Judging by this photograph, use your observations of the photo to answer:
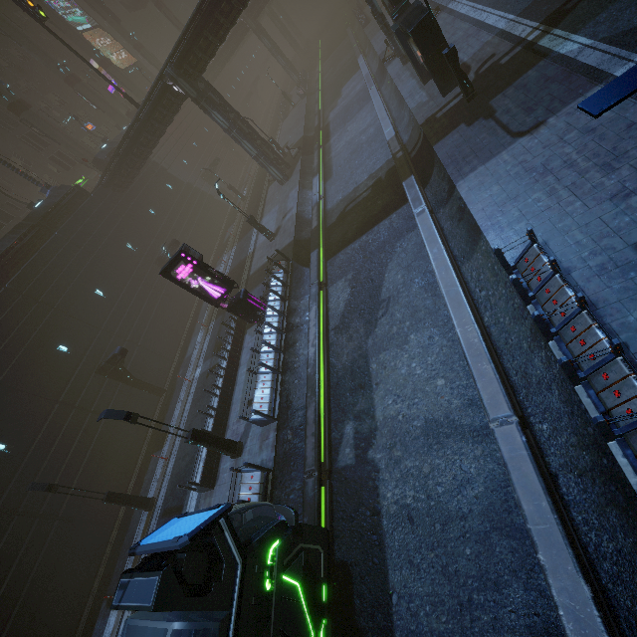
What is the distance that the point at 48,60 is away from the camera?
124 feet

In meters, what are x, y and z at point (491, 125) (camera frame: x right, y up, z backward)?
(7.21, 8.04, -13.29)

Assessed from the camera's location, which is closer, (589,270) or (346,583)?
(589,270)

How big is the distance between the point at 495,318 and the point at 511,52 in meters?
13.9

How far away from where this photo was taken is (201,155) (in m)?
45.5

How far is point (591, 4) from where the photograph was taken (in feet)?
41.5

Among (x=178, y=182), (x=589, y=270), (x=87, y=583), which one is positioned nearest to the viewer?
(x=589, y=270)

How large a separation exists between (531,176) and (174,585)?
572 inches

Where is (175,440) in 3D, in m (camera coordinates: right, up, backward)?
(-8.76, -7.48, -19.53)

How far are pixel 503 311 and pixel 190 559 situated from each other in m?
10.2

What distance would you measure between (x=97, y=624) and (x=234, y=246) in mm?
27776

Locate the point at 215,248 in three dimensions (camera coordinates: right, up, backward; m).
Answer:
(-12.13, 8.26, -37.50)

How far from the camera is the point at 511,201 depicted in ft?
34.9

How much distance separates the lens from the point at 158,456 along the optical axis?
18.7 meters

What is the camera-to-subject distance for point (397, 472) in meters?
9.90

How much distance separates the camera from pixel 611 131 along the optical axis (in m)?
9.32

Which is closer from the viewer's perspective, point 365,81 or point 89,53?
point 365,81

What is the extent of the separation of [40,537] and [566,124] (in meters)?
30.0

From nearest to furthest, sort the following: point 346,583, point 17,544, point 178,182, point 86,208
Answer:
point 346,583 < point 17,544 < point 86,208 < point 178,182

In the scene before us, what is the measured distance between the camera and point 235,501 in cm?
1286

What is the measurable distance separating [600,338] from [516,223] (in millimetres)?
5028

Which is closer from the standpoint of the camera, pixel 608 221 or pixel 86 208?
pixel 608 221

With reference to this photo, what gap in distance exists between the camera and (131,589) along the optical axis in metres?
6.45
